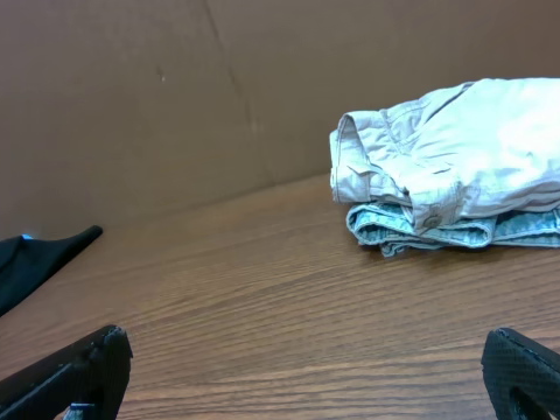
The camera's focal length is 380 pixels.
Does the gap between the lens and the spot at (42, 207) exceed 40 cm?
Yep
How far apart are the spot at (438, 317) and the spot at (172, 72) in real space, point to point (cm)?
48
Which of these is closer to the viewer: the spot at (365, 190) or the spot at (438, 317)?
spot at (438, 317)
